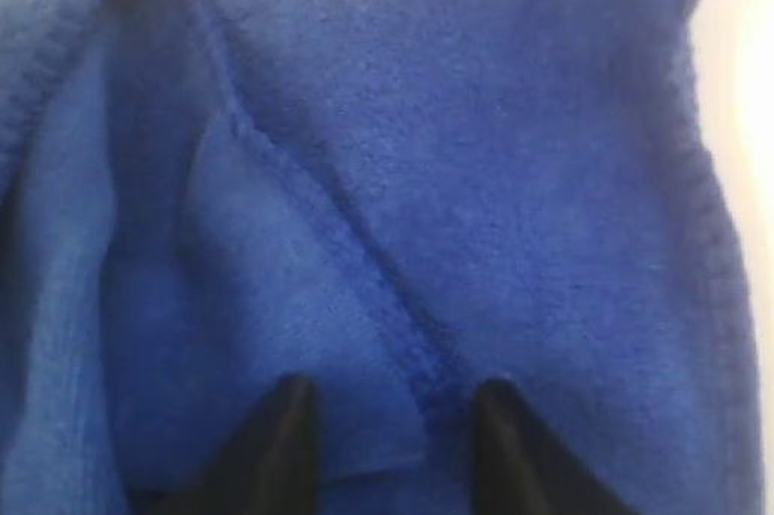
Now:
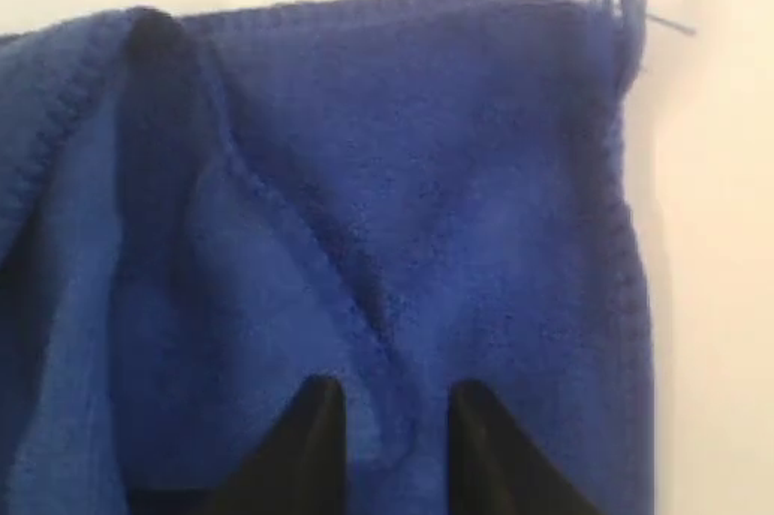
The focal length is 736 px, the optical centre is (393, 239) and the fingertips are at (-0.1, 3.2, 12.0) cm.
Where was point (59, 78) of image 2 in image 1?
[32, 34]
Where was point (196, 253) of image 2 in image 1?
[202, 228]
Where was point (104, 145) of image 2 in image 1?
[90, 109]
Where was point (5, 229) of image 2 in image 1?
out of view
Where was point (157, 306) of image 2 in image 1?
[163, 290]
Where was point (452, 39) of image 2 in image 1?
out of view
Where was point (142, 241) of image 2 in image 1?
[141, 213]
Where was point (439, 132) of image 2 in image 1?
[471, 72]
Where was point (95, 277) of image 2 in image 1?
[82, 258]
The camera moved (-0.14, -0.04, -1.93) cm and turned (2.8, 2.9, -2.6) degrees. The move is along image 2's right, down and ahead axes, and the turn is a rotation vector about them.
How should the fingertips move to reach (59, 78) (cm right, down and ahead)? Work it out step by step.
Same point in image 1: (32, 34)
Lens distortion: small
Without the rotation = (32, 34) rotated by (-2.8, -2.9, 2.6) degrees = (-1, 50)
Disparity in x = -1 - 59 = -60 px
Pixels from centre = -1 - 393 = -394 px
Depth = (focal length · move right - pixels from centre · move ahead) / disparity = (736 · (-0.14) - (-394) · (-1.93)) / (-60) = (-103.04 - 760.42) / (-60) = -863.46 / (-60) = 14.4 cm
Right of the camera = (x - centre x) · depth / focal length = (59 - 393) · 14.4 / 736 = -6.5 cm
Down from the camera = (y - centre y) · depth / focal length = (78 - 239) · 14.4 / 736 = -3.1 cm
Offset = (right, down, depth) - fingertips = (-6.5, -3.1, 14.4) - (-0.1, 3.2, 12.0) = (-6.4, -6.3, 2.4) cm
Between the fingers? no
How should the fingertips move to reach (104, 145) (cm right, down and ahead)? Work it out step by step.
Same point in image 1: (90, 109)
Lens distortion: small
Without the rotation = (90, 109) rotated by (-2.8, -2.9, 2.6) degrees = (54, 129)
Disparity in x = 54 - 104 = -50 px
Pixels from centre = 54 - 393 = -339 px
Depth = (focal length · move right - pixels from centre · move ahead) / disparity = (736 · (-0.14) - (-339) · (-1.93)) / (-50) = (-103.04 - 654.27) / (-50) = -757.31 / (-50) = 15.1 cm
Right of the camera = (x - centre x) · depth / focal length = (104 - 393) · 15.1 / 736 = -5.9 cm
Down from the camera = (y - centre y) · depth / focal length = (145 - 239) · 15.1 / 736 = -1.9 cm
Offset = (right, down, depth) - fingertips = (-5.9, -1.9, 15.1) - (-0.1, 3.2, 12.0) = (-5.8, -5.1, 3.1) cm
Between the fingers? no
